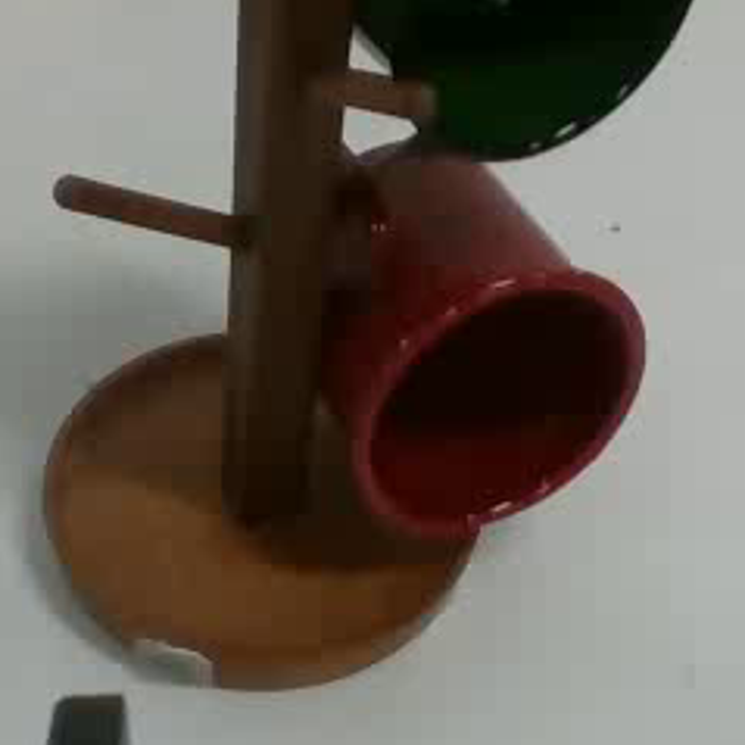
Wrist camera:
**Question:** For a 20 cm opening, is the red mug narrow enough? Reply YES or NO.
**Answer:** YES

